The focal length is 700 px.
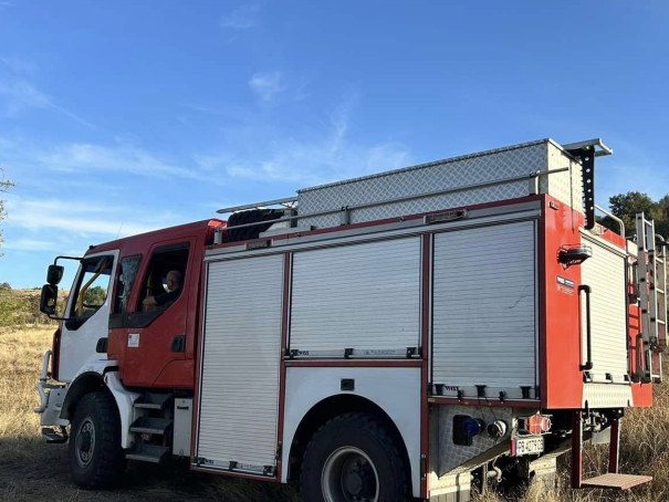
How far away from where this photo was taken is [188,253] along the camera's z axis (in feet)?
26.2

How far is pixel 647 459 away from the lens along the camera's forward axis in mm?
7147

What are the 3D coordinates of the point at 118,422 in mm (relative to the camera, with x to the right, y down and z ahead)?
(-2532, 2025, 8254)

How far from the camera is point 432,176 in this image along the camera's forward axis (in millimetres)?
6080

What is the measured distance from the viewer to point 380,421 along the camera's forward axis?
5754 millimetres

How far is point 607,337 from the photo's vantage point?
600cm

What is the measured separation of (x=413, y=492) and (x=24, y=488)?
520 cm

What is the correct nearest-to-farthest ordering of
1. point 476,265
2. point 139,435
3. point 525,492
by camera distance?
point 476,265
point 525,492
point 139,435

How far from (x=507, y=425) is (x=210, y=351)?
3388mm

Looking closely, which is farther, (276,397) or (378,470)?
(276,397)

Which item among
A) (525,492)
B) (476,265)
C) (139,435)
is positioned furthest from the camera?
(139,435)

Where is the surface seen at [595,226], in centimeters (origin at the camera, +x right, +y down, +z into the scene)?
(226, -22, 598)

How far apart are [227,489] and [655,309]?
4909 millimetres

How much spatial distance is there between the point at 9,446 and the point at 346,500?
729 cm

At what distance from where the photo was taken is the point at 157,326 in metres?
8.04

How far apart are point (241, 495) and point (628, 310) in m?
4.44

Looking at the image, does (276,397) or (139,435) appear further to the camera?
(139,435)

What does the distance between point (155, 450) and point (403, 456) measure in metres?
3.40

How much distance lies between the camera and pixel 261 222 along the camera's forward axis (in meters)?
7.19

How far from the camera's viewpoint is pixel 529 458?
6.38 metres

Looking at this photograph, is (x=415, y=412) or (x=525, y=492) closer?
(x=415, y=412)

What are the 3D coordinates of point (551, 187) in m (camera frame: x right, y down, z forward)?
(1.69, -0.50, 5.43)

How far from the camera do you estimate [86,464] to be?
8.33 metres
